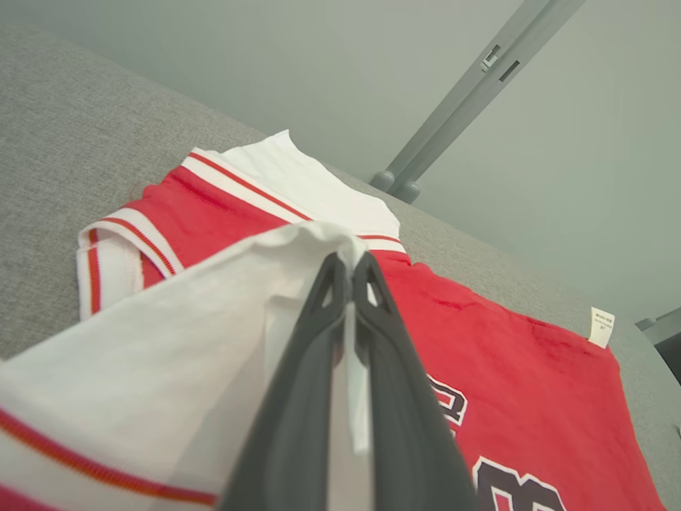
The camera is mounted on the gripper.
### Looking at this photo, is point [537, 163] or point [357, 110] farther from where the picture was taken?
Point [537, 163] is further.

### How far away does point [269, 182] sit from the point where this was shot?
Somewhere near 23.7 cm.

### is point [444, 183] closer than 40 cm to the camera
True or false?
False

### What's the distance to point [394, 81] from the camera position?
It's roughly 52.8 cm from the lens.

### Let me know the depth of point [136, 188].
18.1 cm from the camera.

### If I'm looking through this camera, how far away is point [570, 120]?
Looks like 58.6 cm.

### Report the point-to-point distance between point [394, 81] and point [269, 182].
Best guess: 38.8 cm.

